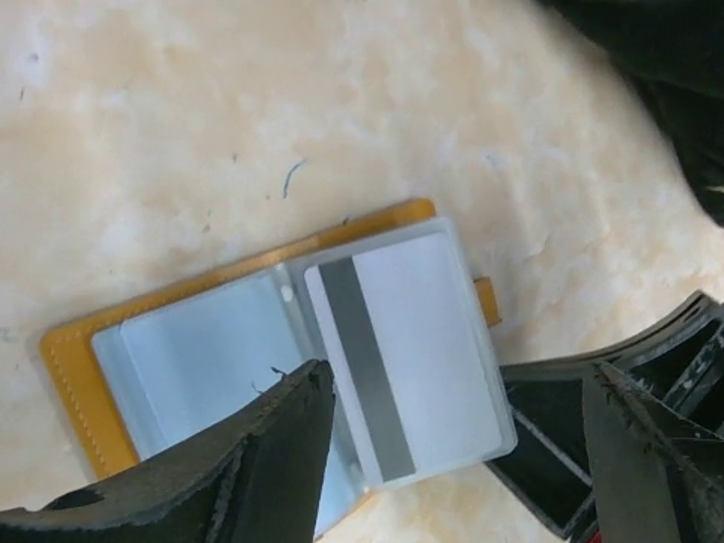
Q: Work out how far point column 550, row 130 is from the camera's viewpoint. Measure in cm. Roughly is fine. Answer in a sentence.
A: The z-distance from the camera to point column 550, row 130 is 34 centimetres.
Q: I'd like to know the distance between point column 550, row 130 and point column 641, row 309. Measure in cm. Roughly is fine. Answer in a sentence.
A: The Euclidean distance from point column 550, row 130 to point column 641, row 309 measures 12 centimetres.
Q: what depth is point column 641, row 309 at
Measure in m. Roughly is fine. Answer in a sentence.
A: Looking through the camera, point column 641, row 309 is about 0.37 metres away.
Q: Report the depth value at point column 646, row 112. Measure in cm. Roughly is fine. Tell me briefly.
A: Point column 646, row 112 is at a depth of 40 centimetres.
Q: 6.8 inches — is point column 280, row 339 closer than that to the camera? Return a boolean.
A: False
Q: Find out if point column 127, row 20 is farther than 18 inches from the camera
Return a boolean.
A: False
